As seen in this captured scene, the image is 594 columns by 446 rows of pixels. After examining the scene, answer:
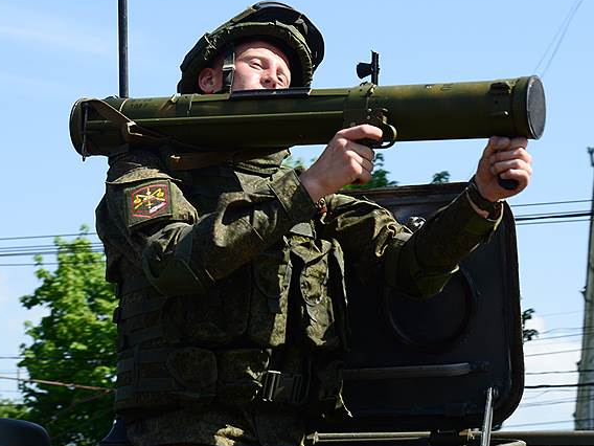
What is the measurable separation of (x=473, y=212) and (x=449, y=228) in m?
0.13

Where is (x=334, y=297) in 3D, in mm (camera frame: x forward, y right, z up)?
(5385, 131, -265)

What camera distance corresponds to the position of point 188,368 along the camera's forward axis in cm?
489

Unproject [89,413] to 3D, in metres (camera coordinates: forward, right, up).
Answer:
(27.74, -3.80, -3.48)

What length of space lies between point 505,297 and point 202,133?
4.29 feet

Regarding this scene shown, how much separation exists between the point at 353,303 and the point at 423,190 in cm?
53

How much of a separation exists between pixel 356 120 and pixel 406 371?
3.75 ft

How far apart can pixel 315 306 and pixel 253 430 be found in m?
0.49

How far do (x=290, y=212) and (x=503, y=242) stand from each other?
3.90ft

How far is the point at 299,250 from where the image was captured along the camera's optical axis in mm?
5224

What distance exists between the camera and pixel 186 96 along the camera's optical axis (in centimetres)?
528

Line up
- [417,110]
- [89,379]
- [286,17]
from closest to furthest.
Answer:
[417,110]
[286,17]
[89,379]

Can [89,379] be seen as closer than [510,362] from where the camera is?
No

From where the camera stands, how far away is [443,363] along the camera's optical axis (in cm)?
563

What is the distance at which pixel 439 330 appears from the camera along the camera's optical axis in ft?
18.6

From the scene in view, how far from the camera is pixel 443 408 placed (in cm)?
554

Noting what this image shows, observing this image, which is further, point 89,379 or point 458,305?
point 89,379

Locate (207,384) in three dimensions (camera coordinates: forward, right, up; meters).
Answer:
(4.86, -0.29, -0.52)

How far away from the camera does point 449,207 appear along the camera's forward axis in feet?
17.4

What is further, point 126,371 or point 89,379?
point 89,379

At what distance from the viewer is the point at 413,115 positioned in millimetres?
4880

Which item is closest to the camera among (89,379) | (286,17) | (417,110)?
(417,110)

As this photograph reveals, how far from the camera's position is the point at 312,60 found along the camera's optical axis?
600 centimetres
